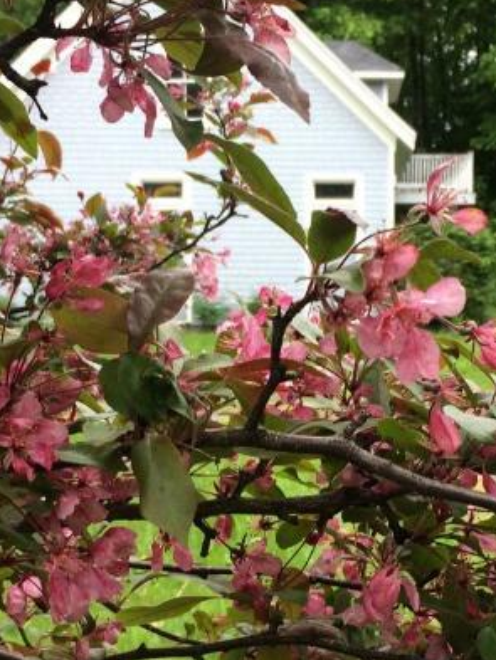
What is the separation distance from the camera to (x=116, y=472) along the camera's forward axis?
92cm

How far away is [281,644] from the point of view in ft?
3.58

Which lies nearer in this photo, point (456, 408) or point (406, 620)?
point (456, 408)

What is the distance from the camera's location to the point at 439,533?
995mm

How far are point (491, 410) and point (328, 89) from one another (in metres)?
16.5

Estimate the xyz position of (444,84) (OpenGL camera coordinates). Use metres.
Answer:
(4.65, 5.75, -29.91)

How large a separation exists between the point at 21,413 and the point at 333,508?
24 centimetres

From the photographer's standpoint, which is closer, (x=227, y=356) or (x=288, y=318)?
(x=288, y=318)

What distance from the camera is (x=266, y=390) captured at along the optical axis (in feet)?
2.57

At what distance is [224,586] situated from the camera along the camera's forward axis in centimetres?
118

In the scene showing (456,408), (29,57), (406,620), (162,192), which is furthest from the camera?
(29,57)

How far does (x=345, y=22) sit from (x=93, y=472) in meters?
26.7

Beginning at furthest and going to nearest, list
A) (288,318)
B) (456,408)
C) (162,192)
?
(162,192), (456,408), (288,318)

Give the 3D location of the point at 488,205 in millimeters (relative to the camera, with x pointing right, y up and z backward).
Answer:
(5136, 2640, -26784)

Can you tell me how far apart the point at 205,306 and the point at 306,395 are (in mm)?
13807

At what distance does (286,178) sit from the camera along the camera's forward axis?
16925 millimetres

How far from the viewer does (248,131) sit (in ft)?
7.98

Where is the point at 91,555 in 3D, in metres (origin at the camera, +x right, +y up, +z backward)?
(-0.12, -0.17, -0.95)

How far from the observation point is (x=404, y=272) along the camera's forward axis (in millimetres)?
690

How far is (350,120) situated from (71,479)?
16.5m

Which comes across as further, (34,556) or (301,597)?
(301,597)

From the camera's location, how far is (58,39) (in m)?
0.90

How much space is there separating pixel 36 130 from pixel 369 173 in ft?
53.0
